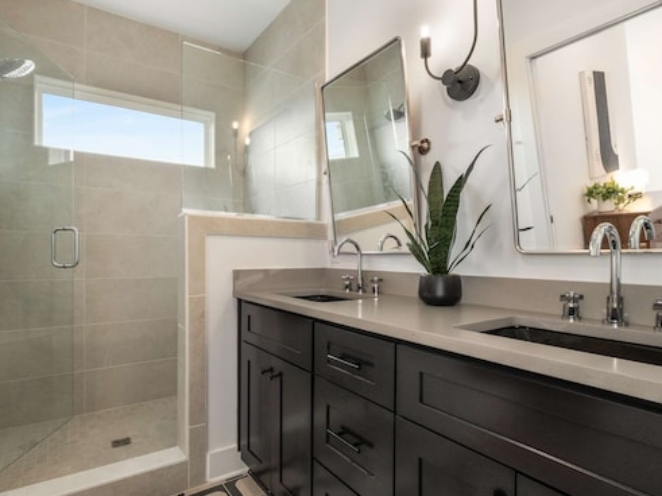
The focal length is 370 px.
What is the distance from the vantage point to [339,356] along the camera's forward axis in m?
1.15

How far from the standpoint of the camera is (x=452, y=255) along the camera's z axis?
1.49 metres

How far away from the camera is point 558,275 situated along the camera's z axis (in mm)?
1172

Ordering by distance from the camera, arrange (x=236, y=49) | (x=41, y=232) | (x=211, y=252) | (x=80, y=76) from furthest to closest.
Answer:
(x=236, y=49) → (x=80, y=76) → (x=41, y=232) → (x=211, y=252)

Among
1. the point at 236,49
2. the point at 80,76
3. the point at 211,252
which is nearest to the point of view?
the point at 211,252

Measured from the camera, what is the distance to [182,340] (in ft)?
5.75

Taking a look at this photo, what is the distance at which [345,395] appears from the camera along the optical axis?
3.66 ft

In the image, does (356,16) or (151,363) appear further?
(151,363)

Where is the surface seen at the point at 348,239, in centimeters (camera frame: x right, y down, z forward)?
(8, -4, 187)

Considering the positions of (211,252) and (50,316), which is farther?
(50,316)

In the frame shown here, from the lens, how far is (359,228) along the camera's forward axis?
6.47 ft

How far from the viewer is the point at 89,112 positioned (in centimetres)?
253

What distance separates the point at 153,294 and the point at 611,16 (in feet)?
9.30

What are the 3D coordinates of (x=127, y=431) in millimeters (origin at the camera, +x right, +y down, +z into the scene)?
(-1228, 1107, 2159)

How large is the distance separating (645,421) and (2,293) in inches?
106

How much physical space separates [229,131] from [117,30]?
52.4 inches

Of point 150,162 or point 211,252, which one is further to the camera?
point 150,162

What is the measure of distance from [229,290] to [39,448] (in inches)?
53.8

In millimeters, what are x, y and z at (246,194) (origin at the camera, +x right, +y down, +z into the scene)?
(-505, -312, 2178)

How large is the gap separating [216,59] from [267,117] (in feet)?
1.43

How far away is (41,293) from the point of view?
2119mm

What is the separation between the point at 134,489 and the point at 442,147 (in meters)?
1.94

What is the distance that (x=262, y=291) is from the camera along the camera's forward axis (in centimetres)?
185
